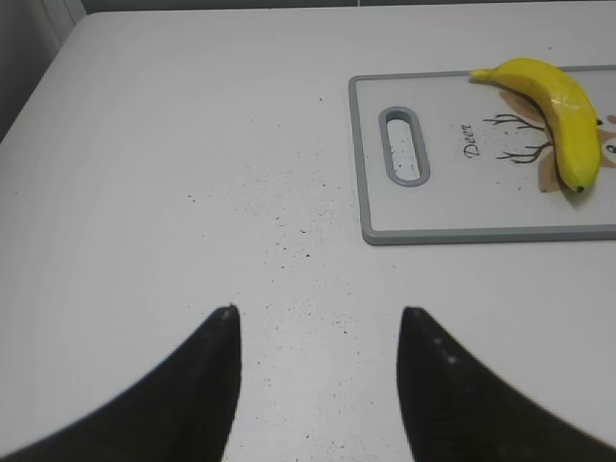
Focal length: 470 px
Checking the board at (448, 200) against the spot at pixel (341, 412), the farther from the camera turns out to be the board at (448, 200).
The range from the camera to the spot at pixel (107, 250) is 15.9 inches.
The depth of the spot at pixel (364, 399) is 12.6 inches.
